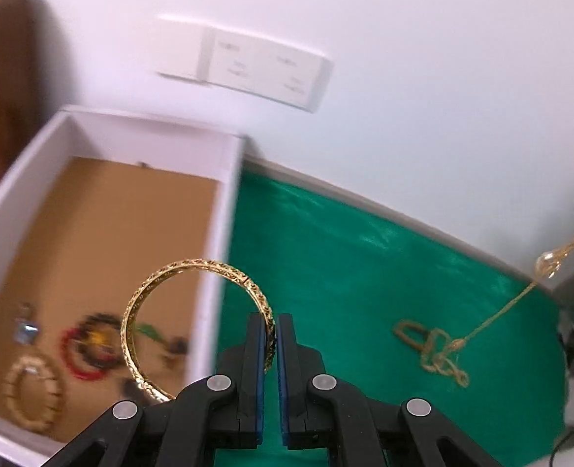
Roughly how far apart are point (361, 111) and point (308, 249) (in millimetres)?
236

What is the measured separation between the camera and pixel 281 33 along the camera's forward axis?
13.87 inches

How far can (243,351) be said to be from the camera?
0.301 feet

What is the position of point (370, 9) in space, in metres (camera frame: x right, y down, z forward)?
(0.115, -0.295, 0.309)

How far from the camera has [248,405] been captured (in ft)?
0.228

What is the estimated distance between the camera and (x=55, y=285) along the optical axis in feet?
1.032

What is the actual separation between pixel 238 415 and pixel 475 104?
50.4 cm

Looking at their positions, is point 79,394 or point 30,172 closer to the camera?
point 79,394

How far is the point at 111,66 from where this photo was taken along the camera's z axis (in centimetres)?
38.9

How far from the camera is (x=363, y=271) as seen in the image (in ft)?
1.656

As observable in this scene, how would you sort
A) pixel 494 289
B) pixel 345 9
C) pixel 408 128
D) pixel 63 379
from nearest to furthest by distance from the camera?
1. pixel 63 379
2. pixel 345 9
3. pixel 408 128
4. pixel 494 289

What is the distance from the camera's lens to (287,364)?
0.278 ft

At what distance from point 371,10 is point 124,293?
1.626ft

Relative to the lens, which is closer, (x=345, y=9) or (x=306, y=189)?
(x=345, y=9)

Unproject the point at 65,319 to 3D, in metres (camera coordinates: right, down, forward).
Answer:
(-0.277, 0.107, 0.297)

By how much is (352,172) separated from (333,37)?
0.236 meters

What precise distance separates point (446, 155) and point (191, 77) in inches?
17.01

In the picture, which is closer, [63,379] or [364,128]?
[63,379]

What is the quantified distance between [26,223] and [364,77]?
1.789ft

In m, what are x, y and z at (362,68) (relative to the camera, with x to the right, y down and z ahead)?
(0.109, -0.234, 0.377)

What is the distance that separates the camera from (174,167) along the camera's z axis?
1.622ft

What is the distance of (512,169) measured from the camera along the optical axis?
1.456ft

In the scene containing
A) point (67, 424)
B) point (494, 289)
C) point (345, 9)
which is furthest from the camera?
point (494, 289)
